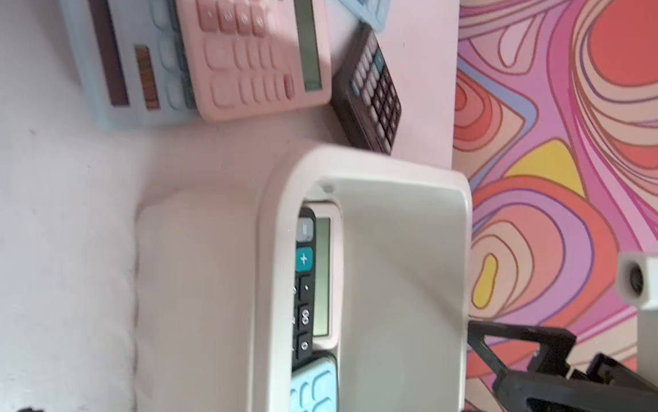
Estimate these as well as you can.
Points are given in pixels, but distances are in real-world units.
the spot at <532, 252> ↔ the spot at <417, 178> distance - 56 cm
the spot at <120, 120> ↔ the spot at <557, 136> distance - 68 cm
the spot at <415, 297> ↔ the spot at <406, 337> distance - 3 cm
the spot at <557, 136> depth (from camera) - 68 cm
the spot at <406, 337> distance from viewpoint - 32 cm
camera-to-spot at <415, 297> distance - 32 cm
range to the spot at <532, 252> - 69 cm
